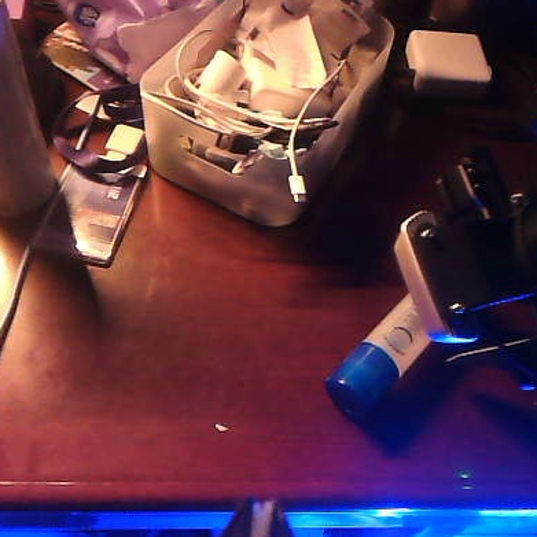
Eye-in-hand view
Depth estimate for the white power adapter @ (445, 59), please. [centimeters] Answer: 65.8 cm
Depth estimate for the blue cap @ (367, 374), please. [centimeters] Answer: 43.3 cm
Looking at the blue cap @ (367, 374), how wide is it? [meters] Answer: 0.035 m
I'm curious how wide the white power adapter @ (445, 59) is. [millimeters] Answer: 87 mm
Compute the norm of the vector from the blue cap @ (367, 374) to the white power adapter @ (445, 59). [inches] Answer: 15.0 in
